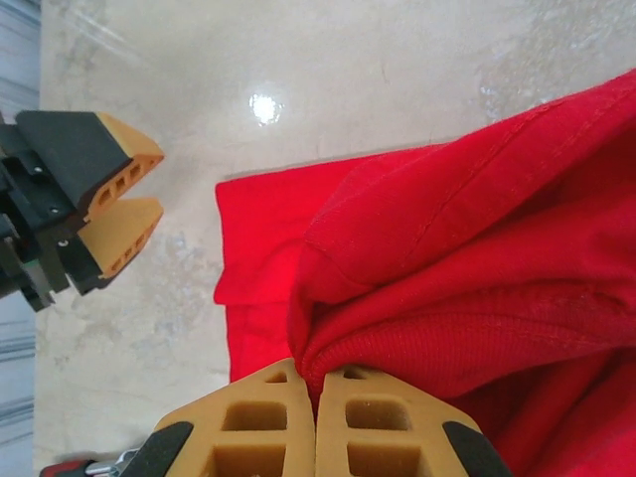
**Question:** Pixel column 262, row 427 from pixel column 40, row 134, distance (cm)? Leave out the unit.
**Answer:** 19.2

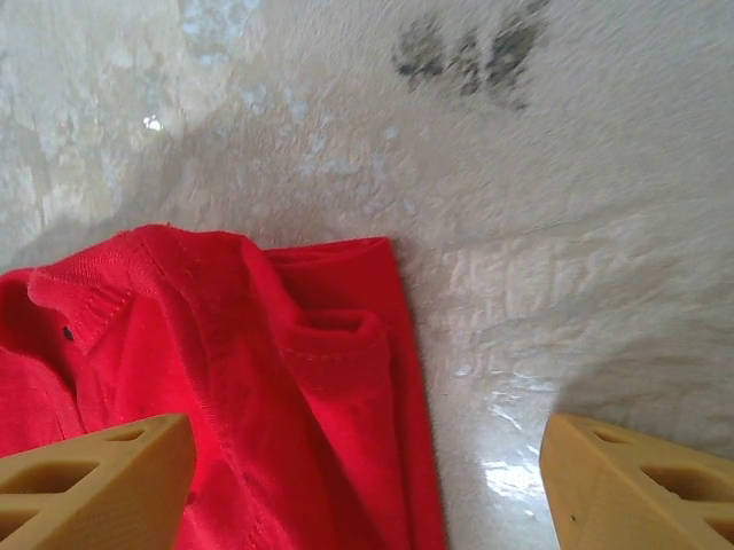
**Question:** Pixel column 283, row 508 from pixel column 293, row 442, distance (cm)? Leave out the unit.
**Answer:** 1.5

